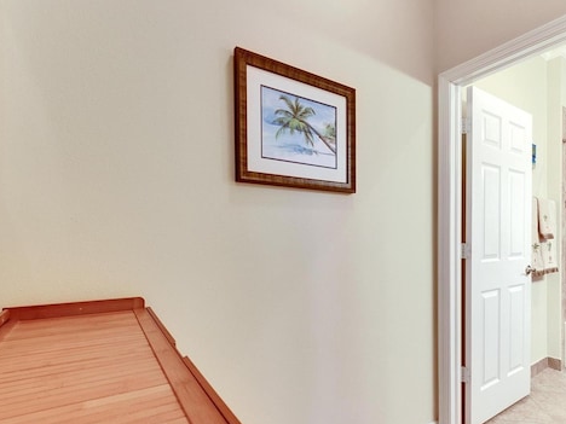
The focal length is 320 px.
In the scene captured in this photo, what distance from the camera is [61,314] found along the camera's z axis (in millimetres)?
911

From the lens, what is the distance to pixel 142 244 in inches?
42.6

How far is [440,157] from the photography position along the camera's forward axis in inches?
73.6

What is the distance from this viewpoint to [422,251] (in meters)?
1.82

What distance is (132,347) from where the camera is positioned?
26.6 inches

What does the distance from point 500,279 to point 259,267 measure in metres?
1.69

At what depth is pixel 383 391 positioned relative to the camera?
160 centimetres

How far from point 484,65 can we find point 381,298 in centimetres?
139

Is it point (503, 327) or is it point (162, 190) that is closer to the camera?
point (162, 190)

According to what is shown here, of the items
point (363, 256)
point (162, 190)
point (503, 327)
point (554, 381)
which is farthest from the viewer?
point (554, 381)

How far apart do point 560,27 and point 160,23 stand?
5.71 ft

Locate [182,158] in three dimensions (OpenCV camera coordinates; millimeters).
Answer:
(-352, -184, 1158)

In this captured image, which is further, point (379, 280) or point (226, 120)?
point (379, 280)

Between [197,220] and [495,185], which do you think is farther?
[495,185]

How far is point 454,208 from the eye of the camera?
1824 mm

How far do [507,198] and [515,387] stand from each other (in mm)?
1321

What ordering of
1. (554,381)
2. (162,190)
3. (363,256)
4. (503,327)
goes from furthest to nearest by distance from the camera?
(554,381)
(503,327)
(363,256)
(162,190)

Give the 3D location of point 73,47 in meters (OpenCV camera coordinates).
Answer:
(-0.63, -0.49, 1.03)

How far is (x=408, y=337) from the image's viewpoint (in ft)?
5.65

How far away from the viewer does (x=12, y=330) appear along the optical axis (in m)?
0.78

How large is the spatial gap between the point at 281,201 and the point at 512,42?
1.45 meters

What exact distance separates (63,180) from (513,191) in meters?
2.54

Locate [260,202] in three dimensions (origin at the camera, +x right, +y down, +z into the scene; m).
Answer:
(-0.09, -0.04, 1.30)
